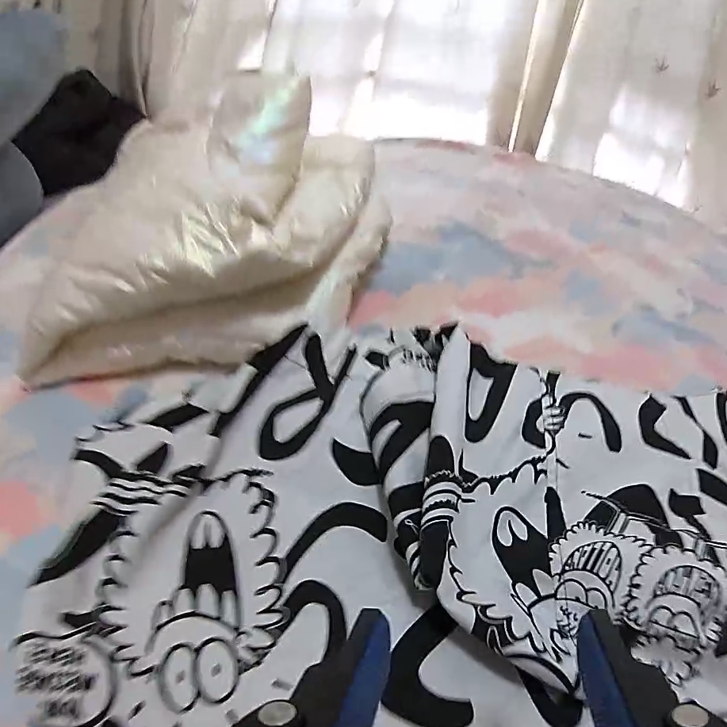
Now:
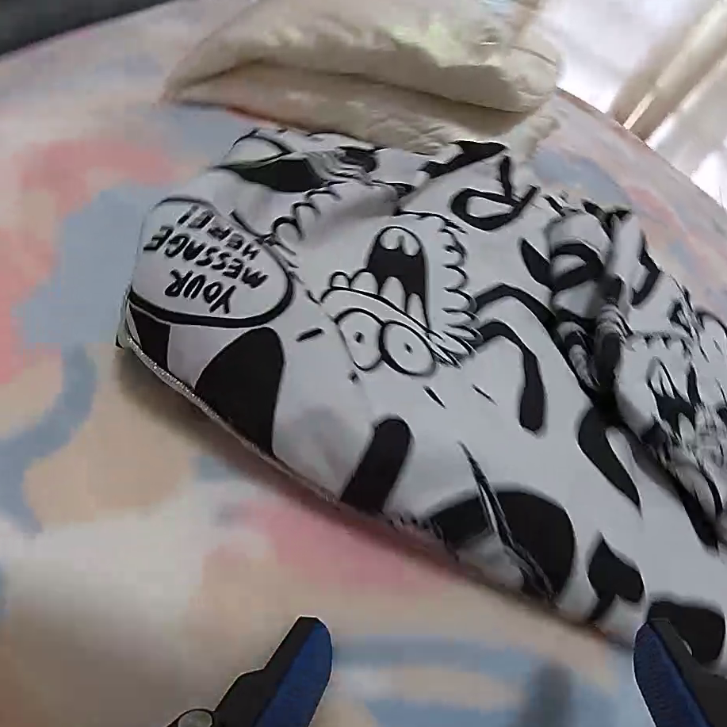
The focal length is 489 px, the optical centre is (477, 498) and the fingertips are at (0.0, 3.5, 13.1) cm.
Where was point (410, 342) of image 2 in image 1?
[219, 659]
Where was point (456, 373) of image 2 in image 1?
[259, 675]
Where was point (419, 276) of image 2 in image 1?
[228, 567]
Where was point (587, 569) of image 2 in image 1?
out of view
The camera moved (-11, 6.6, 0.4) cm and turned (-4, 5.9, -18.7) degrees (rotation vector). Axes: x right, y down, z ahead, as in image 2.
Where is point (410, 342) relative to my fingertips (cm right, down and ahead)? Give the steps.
Same point in image 1: (219, 659)
Lens distortion: too large to triangulate
Estimated depth ≈ 16.2 cm
Right of the camera ≈ -2.3 cm
Down from the camera ≈ -5.4 cm
From the fingertips = (right, down, depth) - fingertips = (-2.3, -5.4, 16.2) - (0.0, 3.5, 13.1) = (-2.3, -8.9, 3.1) cm
Between the fingers? no
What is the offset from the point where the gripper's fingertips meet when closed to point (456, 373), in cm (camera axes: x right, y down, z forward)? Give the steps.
Same point in image 1: (259, 675)
Lens distortion: too large to triangulate
Estimated depth ≈ 16.5 cm
Right of the camera = (x - centre x) × depth / focal length = (456 - 477) × 16.5 / 489 = -0.7 cm
Down from the camera = (y - centre y) × depth / focal length = (373 - 498) × 16.5 / 489 = -4.2 cm
From the fingertips = (right, down, depth) - fingertips = (-0.7, -4.2, 16.5) - (0.0, 3.5, 13.1) = (-0.7, -7.7, 3.4) cm
Between the fingers? no
